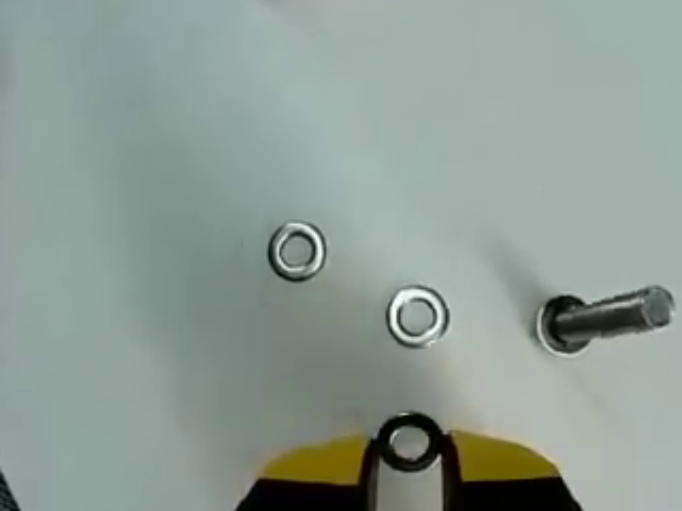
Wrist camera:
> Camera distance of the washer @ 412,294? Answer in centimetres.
14.4
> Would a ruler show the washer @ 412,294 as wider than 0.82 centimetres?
yes
